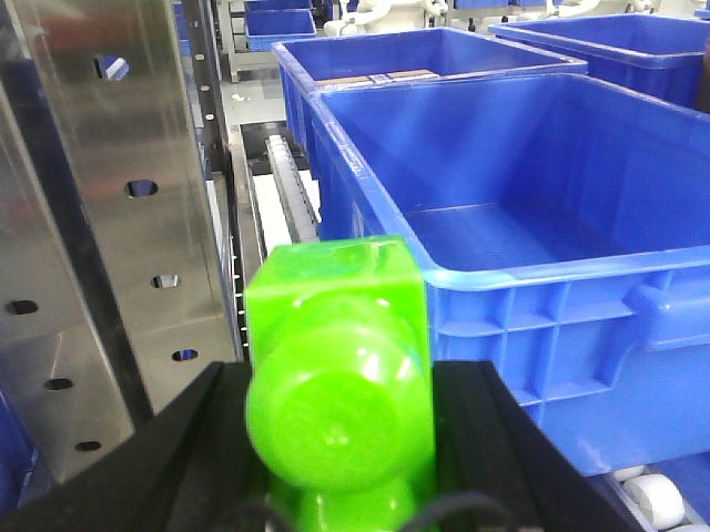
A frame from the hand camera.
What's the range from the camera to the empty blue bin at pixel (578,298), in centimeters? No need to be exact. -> 27cm
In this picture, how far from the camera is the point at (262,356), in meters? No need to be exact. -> 0.09m
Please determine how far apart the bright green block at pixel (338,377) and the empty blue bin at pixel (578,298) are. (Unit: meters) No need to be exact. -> 0.21m
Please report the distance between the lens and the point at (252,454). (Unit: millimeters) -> 92mm
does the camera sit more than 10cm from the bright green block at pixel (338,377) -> Nope
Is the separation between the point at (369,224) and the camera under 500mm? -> Yep
